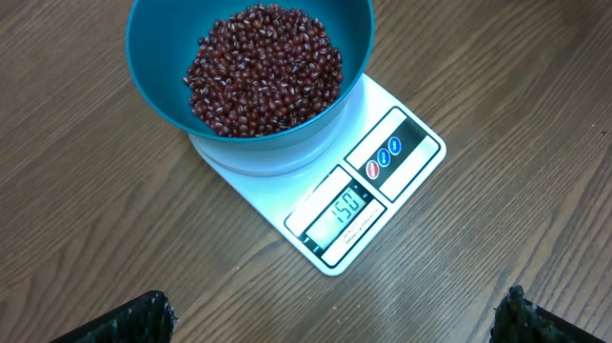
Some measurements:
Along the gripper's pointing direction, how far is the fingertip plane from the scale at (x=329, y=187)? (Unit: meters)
0.183 m
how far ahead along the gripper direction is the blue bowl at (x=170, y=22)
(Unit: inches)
8.9 in
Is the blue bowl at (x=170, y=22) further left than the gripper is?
yes
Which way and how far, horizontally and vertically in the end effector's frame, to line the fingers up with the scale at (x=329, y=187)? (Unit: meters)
left: 0.008 m, down: 0.050 m
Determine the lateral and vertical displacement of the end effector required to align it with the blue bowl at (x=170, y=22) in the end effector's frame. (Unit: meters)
left: 0.133 m, up: 0.074 m
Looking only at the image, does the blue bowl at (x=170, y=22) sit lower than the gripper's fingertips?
no
